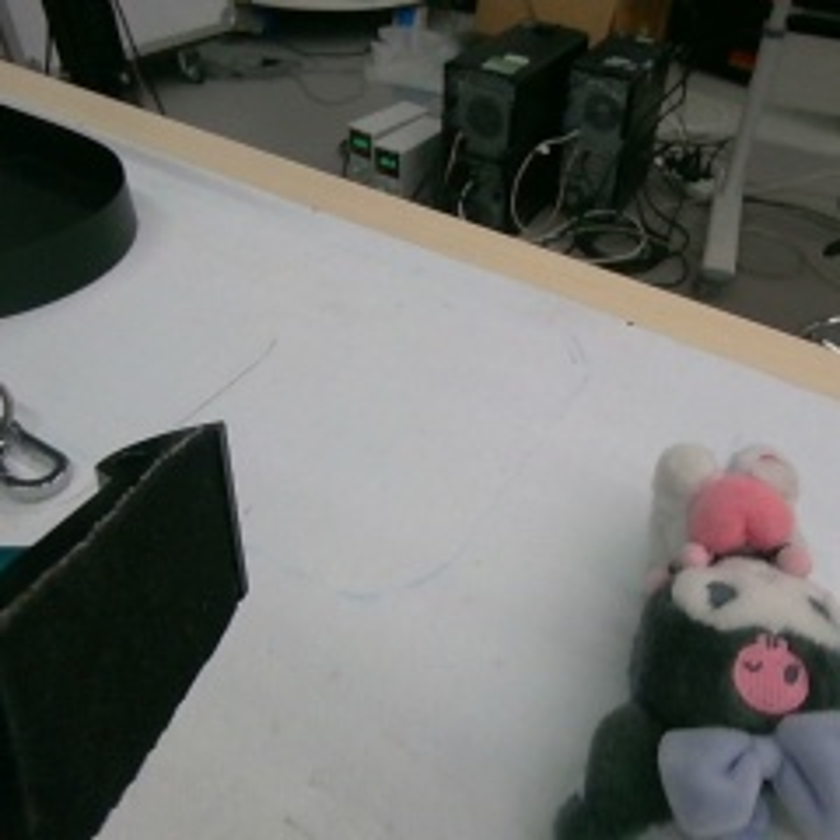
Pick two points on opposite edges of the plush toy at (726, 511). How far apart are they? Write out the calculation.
Real size ≈ 4.3 cm
Edges: (652, 511), (792, 511)
Size in pixels = 792 - 652 = 140 px
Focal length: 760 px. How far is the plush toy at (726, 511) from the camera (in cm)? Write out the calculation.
Depth = focal length × real size / size in pixels = 760 × 4.3 / 140 = 23.3 cm
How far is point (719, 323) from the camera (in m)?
0.425
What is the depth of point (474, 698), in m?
0.231
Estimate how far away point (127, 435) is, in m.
0.300
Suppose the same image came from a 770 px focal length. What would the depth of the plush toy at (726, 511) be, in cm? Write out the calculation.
Depth = focal length × real size / size in pixels = 770 × 4.3 / 140 = 23.6 cm
